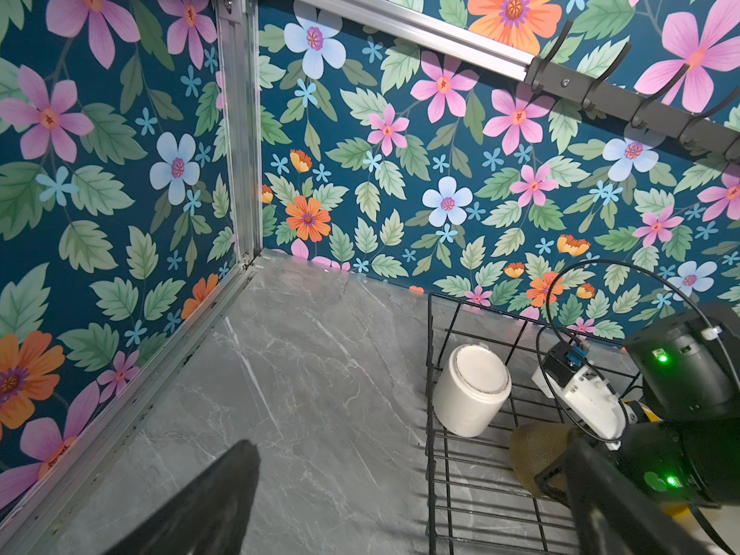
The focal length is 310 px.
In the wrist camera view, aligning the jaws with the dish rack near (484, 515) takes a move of 0.08m right and 0.30m down.
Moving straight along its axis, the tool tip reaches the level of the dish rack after 0.14m.
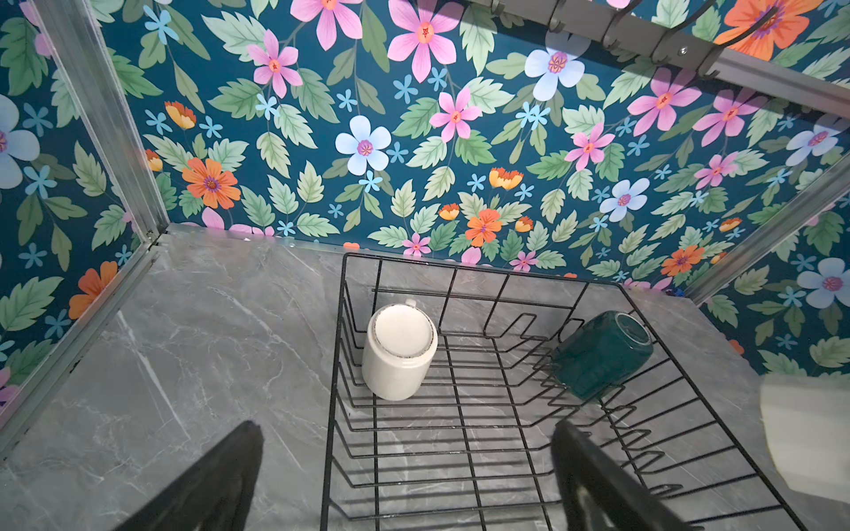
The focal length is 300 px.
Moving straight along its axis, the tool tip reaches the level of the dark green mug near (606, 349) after 0.23m.
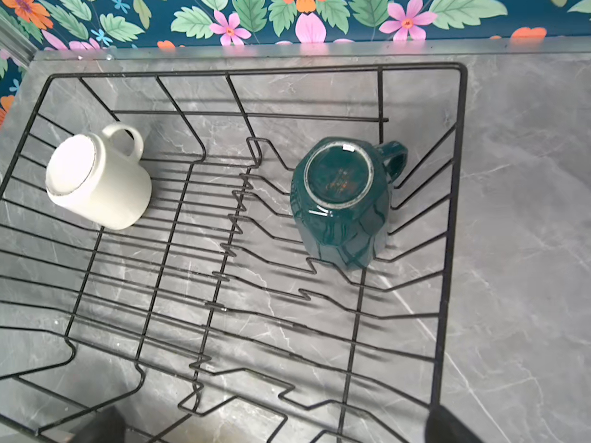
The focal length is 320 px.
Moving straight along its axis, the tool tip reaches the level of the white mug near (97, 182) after 0.26m.
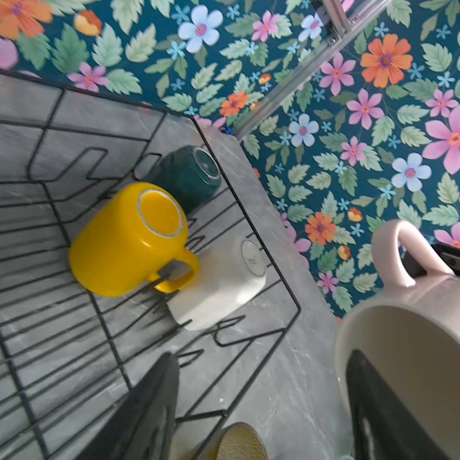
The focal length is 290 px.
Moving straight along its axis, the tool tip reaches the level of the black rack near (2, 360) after 0.09m.
